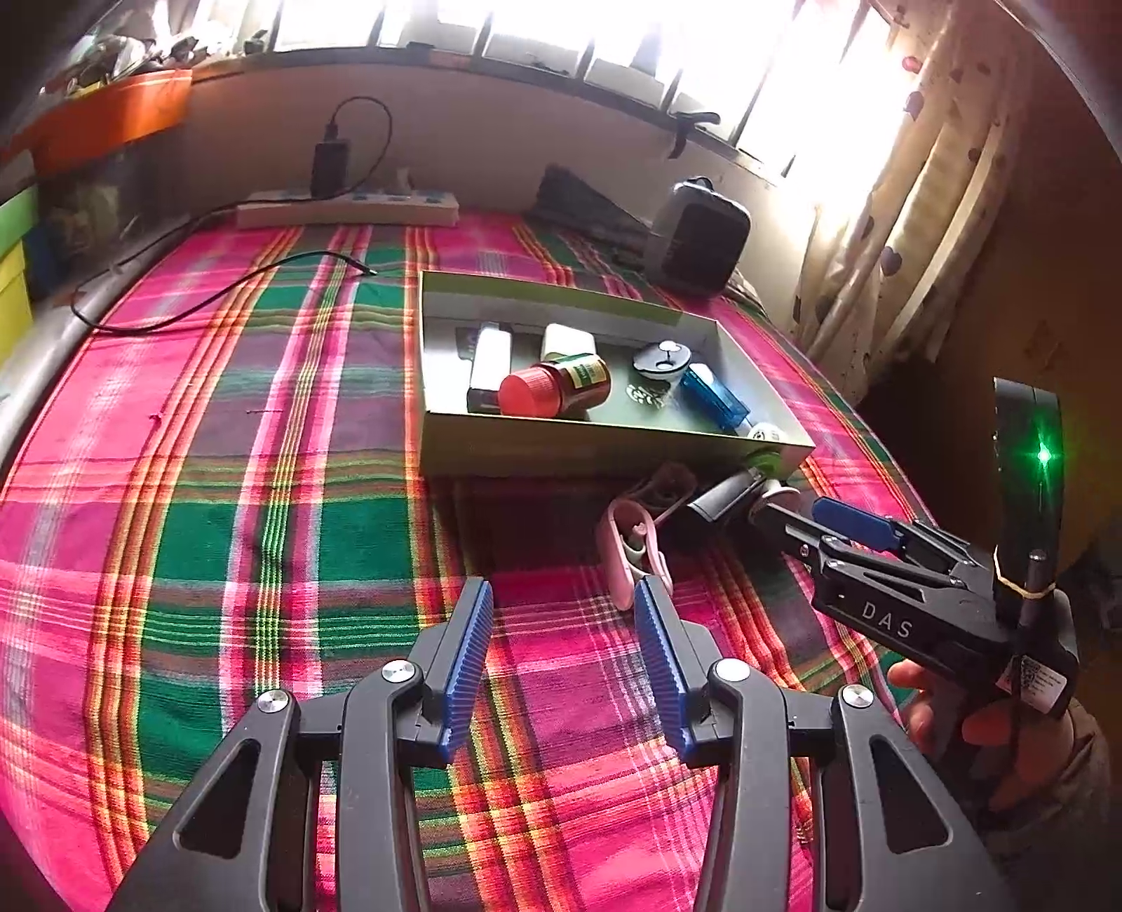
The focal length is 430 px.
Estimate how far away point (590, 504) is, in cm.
20.2
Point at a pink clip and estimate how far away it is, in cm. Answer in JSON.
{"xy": [625, 518], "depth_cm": 18.8}
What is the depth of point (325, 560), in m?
0.14
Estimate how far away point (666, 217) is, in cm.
40.9
